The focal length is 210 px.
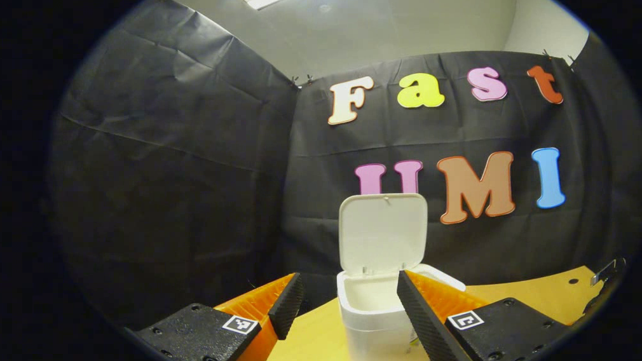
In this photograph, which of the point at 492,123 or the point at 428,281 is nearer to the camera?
the point at 428,281

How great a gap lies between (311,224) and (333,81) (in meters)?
0.942

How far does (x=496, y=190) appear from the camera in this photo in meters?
0.550

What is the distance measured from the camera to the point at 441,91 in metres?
0.713

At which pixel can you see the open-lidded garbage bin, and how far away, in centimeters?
[379,322], 22.5 centimeters

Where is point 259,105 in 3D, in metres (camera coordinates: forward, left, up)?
(0.873, 0.304, 0.404)

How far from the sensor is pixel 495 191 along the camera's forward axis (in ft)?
1.815

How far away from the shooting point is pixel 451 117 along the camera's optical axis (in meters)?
0.682

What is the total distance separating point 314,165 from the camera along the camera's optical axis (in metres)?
1.049

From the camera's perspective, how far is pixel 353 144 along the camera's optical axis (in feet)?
3.072

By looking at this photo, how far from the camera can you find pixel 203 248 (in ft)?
1.925

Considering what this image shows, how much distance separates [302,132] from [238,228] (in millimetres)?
685

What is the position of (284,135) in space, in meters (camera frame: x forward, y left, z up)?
(1.069, 0.206, 0.277)

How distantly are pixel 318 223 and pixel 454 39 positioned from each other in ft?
4.846

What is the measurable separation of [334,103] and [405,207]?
86.1 centimetres

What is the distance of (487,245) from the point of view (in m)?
0.543

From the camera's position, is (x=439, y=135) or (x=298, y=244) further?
(x=298, y=244)

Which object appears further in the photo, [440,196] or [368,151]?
[368,151]
